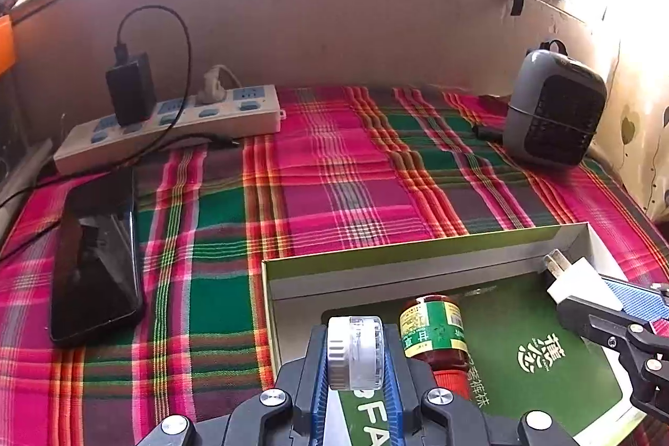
For this photo, is the white cap at pixel <353, 338> or the black phone closer to the camera?
Options: the black phone | the white cap
the white cap
What does the white cap at pixel <353, 338> measure across, in millimetres? Roughly is fine.
18 mm
Using depth, how far is the black phone at pixel <96, 282> from the white power strip at pixel <251, 111>?
Options: 317 mm | 205 mm
205 mm
For this image, determine the depth of the white power strip.
Options: 278 mm | 141 mm | 1075 mm | 546 mm
278 mm
